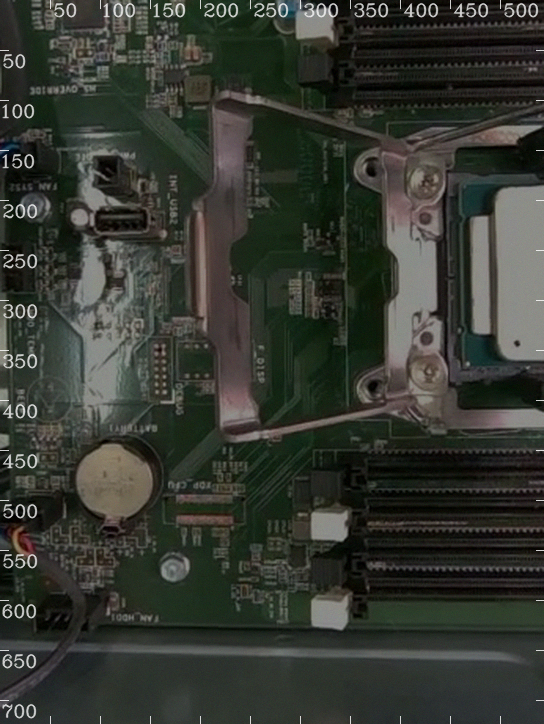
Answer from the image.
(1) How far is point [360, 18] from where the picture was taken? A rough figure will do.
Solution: roughly 15 centimetres
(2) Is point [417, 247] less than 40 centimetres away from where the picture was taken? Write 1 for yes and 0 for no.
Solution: 1
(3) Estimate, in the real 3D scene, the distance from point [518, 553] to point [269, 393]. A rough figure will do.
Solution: roughly 7 centimetres
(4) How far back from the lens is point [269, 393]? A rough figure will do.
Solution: roughly 16 centimetres
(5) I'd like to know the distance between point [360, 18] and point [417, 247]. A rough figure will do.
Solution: roughly 6 centimetres
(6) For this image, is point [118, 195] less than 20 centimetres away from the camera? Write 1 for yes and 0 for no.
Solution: 1
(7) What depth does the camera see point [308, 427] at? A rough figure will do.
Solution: roughly 15 centimetres
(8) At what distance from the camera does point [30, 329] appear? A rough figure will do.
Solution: roughly 16 centimetres
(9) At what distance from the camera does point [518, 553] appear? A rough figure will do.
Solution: roughly 16 centimetres
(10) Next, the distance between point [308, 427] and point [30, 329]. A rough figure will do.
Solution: roughly 8 centimetres
